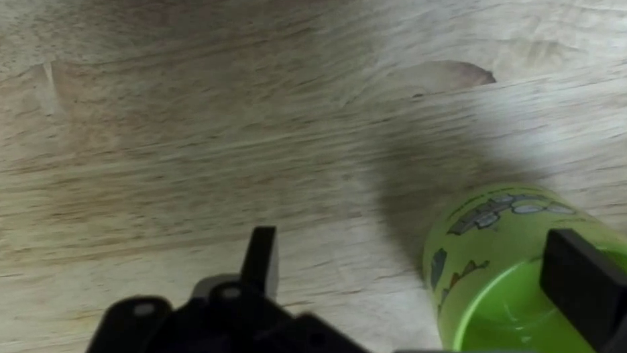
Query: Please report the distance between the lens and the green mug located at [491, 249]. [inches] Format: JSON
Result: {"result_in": 7.0}
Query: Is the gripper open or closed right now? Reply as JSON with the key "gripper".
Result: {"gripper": "open"}
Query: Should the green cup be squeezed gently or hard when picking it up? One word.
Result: Gently
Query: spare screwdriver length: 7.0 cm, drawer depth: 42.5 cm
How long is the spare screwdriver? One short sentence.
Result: The spare screwdriver is 7.0 cm long.
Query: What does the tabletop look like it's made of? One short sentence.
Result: It looks like it's made of wood.
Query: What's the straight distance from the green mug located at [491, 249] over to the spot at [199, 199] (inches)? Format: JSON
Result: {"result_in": 6.1}
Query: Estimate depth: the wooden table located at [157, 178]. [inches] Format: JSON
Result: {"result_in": 10.5}
